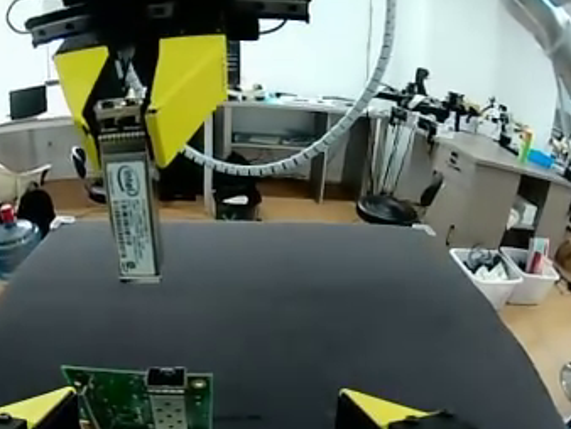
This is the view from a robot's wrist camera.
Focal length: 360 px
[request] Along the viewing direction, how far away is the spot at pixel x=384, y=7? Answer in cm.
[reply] Depth: 252.0cm.
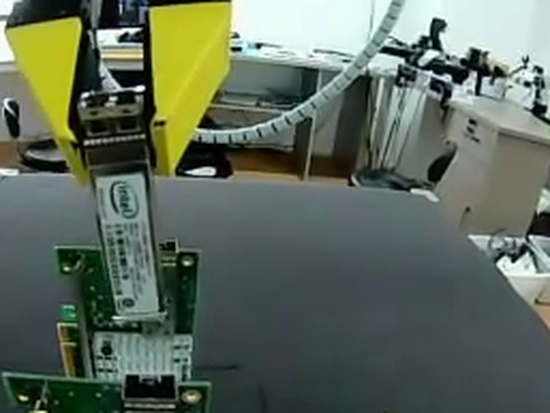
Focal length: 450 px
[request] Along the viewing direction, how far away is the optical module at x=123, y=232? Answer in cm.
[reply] Depth: 12.5cm.
